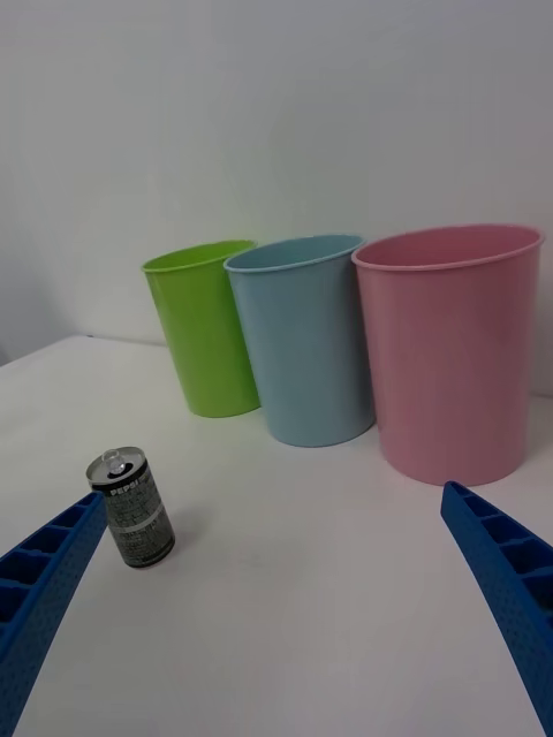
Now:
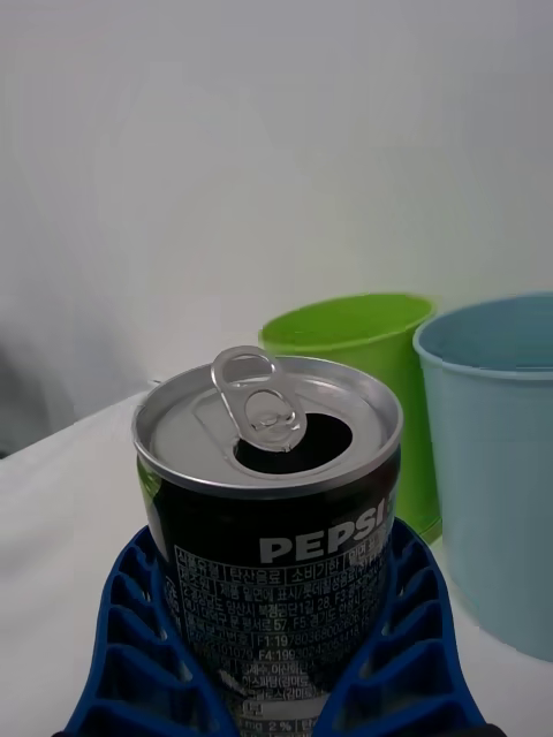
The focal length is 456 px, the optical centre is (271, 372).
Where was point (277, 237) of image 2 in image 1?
[166, 200]
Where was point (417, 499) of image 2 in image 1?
[246, 370]
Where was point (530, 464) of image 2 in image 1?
[272, 321]
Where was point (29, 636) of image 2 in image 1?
out of view
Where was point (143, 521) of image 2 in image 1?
[68, 411]
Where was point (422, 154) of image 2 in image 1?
[251, 144]
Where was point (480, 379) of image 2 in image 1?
[242, 273]
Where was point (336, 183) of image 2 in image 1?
[202, 161]
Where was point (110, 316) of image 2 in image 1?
[39, 267]
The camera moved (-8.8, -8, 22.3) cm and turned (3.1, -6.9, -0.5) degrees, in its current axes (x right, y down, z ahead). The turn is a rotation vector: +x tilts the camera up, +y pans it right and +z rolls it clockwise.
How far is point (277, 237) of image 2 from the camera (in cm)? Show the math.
In image 1: (166, 200)
Lens distortion: small
Without the rotation = (166, 200) rotated by (-3.1, 6.9, 0.5) degrees = (225, 230)
Shift in x = 225 - 277 = -52 px
Pixels from centre = 225 - 271 = -46 px
Depth = (focal length × move right - pixels from centre × move ahead) / shift = (456 × (-8.8) - (-46) × 22.3) / (-52) = (-4012.8 - (-1025.8)) / (-52) = -2987 / (-52) = 57.4 cm
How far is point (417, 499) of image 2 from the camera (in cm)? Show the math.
In image 1: (246, 370)
Lens distortion: small
Without the rotation = (246, 370) rotated by (-3.1, 6.9, 0.5) degrees = (301, 395)
Shift in x = 301 - 417 = -116 px
Pixels from centre = 301 - 271 = 30 px
Depth = (focal length × move right - pixels from centre × move ahead) / shift = (456 × (-8.8) - 30 × 22.3) / (-116) = (-4012.8 - 669) / (-116) = -4681.8 / (-116) = 40.4 cm
